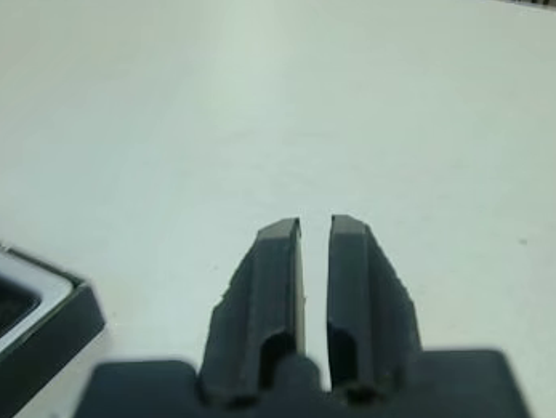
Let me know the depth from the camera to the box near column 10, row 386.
5.4 inches.

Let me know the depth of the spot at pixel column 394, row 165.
9.9 inches.

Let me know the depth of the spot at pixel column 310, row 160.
10.1 inches.

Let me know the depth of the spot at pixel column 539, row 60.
14.7 inches.

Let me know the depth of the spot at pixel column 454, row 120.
11.5 inches.

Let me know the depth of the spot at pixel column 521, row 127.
11.3 inches.

